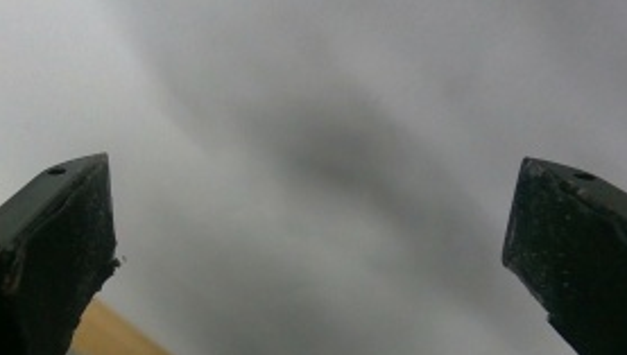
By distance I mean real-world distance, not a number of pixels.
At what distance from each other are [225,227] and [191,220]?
0.42 inches

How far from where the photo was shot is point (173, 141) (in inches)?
5.47

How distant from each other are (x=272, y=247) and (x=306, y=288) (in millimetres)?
19

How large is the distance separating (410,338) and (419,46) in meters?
0.097

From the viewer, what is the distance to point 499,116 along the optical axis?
0.139 meters

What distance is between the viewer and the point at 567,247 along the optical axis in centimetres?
8.5

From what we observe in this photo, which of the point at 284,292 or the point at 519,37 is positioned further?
the point at 284,292

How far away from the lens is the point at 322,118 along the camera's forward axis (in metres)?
0.138

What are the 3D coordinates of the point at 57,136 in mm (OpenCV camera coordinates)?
(-75, -12, 137)

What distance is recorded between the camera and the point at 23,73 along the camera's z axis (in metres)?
0.129

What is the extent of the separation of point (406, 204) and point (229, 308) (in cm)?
6.8

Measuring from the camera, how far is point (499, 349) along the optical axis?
174 millimetres

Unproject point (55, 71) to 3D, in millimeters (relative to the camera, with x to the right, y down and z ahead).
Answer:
(-72, -30, 129)

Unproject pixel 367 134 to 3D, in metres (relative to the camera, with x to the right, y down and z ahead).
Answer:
(0.015, -0.012, 0.140)

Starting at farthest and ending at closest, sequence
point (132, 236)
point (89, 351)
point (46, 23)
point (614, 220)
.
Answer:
point (89, 351) > point (132, 236) > point (46, 23) > point (614, 220)

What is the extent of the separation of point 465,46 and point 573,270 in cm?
6.8

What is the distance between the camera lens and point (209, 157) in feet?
0.464

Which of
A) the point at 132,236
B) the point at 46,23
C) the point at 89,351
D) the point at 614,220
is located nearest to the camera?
the point at 614,220

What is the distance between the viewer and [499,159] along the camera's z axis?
14.4 centimetres

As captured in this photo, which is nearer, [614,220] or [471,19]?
[614,220]

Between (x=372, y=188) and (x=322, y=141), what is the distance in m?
0.021

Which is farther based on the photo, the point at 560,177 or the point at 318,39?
the point at 318,39

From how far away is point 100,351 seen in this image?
0.172 m
